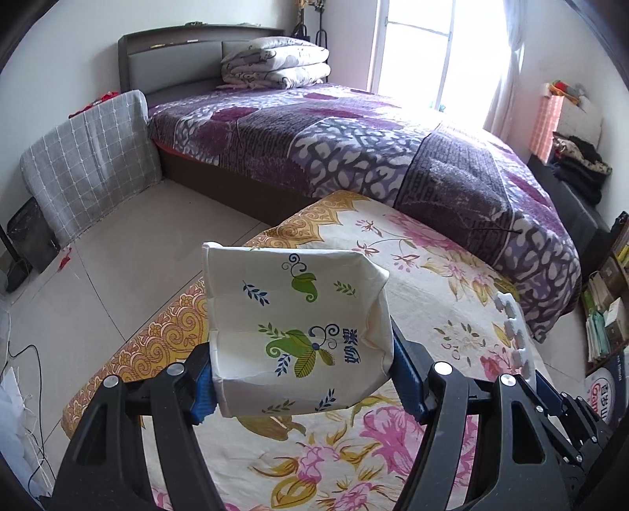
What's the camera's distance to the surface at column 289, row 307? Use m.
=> 0.100
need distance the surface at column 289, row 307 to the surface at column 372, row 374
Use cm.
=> 4.8
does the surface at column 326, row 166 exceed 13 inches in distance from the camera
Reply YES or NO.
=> YES.
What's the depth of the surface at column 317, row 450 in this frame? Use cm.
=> 19.0
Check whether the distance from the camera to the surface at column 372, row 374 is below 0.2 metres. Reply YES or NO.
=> YES.
